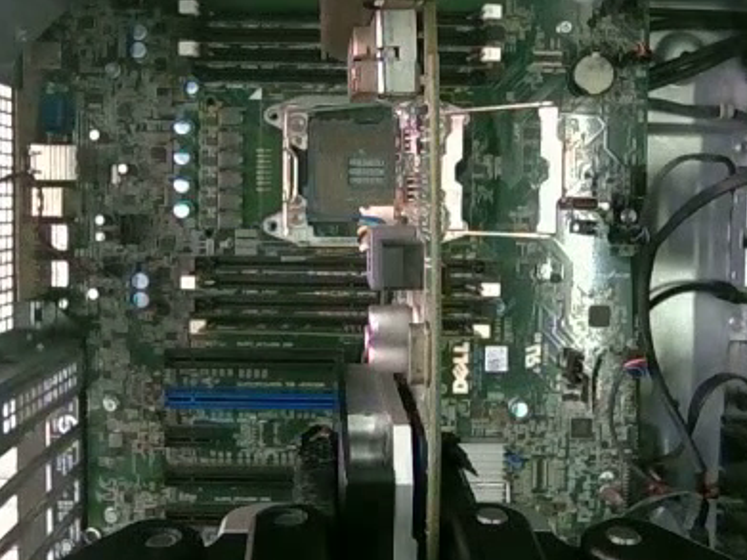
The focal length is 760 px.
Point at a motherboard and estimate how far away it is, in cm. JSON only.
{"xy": [222, 297], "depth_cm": 37.8}
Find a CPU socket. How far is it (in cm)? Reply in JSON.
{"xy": [341, 150], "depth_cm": 37.8}
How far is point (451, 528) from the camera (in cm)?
11.1
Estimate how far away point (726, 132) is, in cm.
39.2
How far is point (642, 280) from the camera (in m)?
0.378
